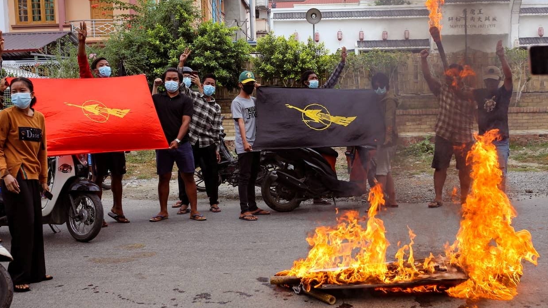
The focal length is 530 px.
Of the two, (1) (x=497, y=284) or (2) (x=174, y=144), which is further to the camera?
(2) (x=174, y=144)

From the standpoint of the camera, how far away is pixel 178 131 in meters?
6.91

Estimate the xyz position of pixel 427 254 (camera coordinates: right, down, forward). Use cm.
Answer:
(138, 91, 478)

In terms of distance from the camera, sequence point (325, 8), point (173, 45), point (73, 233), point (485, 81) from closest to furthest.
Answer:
point (485, 81) < point (73, 233) < point (173, 45) < point (325, 8)

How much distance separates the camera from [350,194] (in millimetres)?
7310

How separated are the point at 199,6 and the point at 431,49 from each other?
1547 centimetres

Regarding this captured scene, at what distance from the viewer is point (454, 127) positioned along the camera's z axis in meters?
5.28

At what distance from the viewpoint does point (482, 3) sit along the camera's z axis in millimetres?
3924

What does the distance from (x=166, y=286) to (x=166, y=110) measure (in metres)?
3.17

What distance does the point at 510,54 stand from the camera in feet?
17.5

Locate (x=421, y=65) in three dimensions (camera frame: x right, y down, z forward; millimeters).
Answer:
(1285, -773, 4625)

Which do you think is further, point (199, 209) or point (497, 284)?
point (199, 209)

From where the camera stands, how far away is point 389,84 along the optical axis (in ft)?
19.4

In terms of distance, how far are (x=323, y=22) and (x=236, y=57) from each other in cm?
873

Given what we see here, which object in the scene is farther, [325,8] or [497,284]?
[325,8]

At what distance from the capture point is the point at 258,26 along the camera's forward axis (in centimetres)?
4110

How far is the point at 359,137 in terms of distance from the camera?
7.40 meters

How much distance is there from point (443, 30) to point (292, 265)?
238 cm

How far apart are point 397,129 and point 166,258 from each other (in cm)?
271

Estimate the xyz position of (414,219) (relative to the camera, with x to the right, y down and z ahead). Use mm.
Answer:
(1715, 798, 6459)

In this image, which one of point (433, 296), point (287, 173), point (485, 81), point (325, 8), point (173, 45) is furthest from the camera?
point (325, 8)

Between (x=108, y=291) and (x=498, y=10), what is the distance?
373cm

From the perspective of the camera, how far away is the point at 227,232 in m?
6.26
